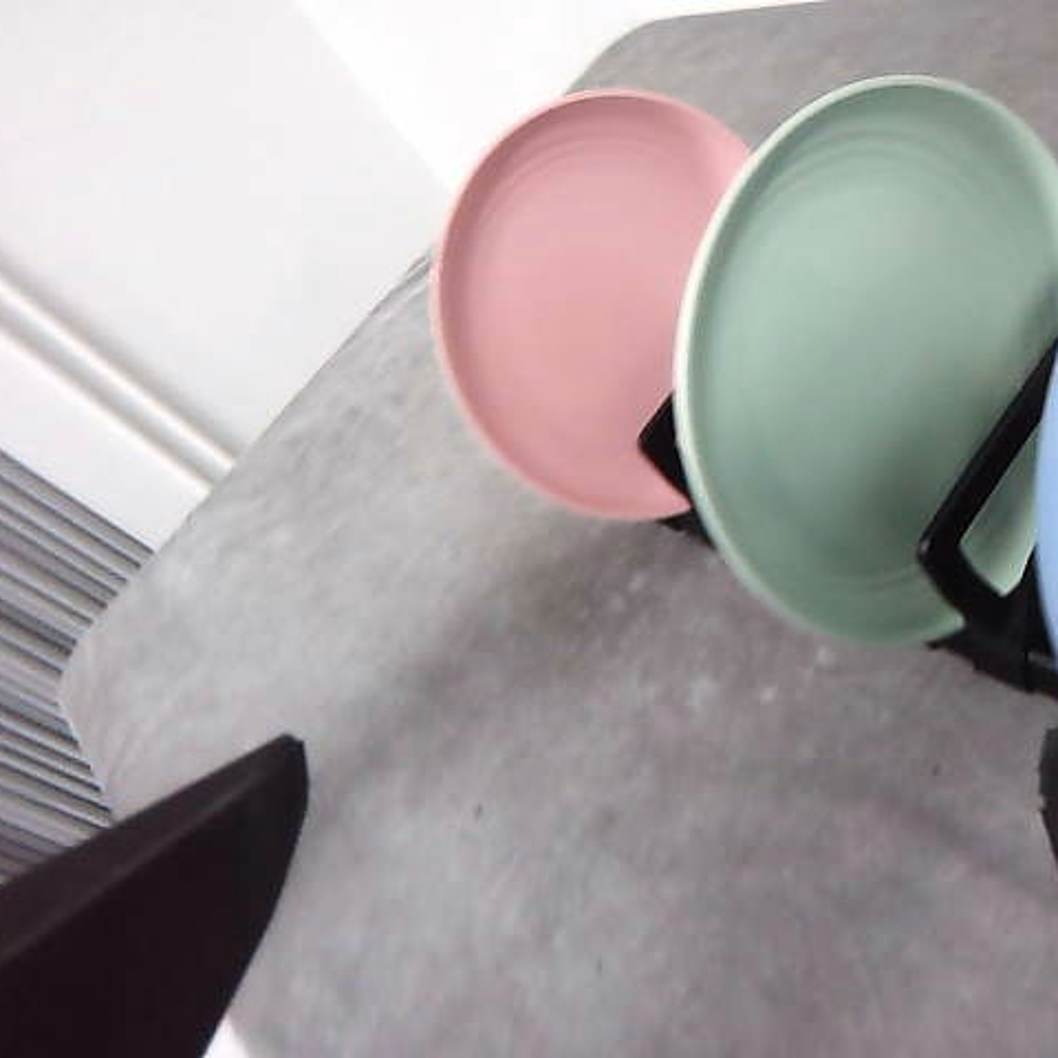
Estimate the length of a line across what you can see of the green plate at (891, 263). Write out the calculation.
True span ≈ 19.1 cm
Edge pixels: (769, 603), (956, 85)
Span in pixels = √((956 - 769)² + (603 - 85)²) = 551 px
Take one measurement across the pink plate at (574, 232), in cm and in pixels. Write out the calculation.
True span ≈ 19.0 cm
Edge pixels: (542, 492), (610, 90)
Span in pixels = √((610 - 542)² + (492 - 90)²) = 408 px
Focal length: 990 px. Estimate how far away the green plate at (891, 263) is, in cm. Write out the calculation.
Distance = focal length · true span / span in pixels = 990 · 19.1 / 551 = 34.3 cm
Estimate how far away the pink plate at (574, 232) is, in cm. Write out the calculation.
Distance = focal length · true span / span in pixels = 990 · 19.0 / 408 = 46.1 cm
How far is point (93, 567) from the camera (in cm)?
145.4
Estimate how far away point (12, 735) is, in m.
1.431
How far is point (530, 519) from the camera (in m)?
0.602
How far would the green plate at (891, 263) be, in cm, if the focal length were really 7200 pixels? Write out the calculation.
Distance = focal length · true span / span in pixels = 7200 · 19.1 / 551 = 249.6 cm
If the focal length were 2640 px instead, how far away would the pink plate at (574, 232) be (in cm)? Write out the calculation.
Distance = focal length · true span / span in pixels = 2640 · 19.0 / 408 = 122.9 cm
